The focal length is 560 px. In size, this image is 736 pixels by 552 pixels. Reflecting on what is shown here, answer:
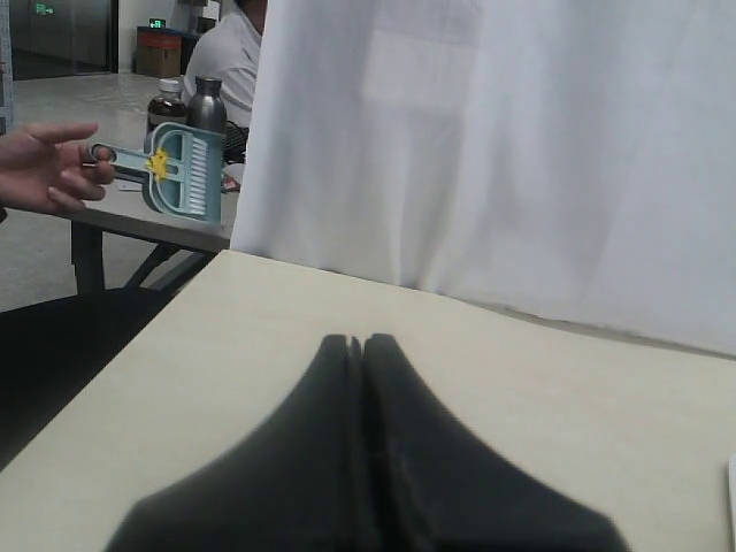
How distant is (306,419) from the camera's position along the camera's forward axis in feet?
0.262

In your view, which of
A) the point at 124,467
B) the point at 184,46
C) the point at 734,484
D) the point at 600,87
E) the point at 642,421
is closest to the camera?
the point at 124,467

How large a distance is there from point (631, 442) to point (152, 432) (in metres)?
0.392

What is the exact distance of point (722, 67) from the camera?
573 mm

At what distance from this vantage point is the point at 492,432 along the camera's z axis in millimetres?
469

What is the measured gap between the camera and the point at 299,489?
2.38 inches

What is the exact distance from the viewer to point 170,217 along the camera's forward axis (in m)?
0.718

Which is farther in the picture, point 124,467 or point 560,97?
point 560,97

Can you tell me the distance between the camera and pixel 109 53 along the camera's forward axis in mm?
3679

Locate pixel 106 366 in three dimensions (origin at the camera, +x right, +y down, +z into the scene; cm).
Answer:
(-20.7, 9.3, 45.6)

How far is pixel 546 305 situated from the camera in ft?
2.205

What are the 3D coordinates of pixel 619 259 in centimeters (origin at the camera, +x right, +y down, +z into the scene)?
(28.6, 1.0, 64.4)

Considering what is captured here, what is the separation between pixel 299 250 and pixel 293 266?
0.98 inches

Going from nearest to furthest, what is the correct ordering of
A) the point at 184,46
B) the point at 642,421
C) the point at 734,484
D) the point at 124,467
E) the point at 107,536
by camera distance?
the point at 107,536 < the point at 124,467 < the point at 734,484 < the point at 642,421 < the point at 184,46

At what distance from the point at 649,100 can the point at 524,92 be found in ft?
0.415

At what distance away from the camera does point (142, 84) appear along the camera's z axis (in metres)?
3.467

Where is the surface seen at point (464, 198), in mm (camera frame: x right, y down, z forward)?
(108, -57, 625)

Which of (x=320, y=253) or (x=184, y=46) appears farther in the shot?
(x=184, y=46)

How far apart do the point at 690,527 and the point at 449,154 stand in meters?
0.391

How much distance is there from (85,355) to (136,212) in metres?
0.245

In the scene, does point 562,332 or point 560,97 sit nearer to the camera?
point 560,97

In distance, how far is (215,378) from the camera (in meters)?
0.466

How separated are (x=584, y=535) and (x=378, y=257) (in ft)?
2.028
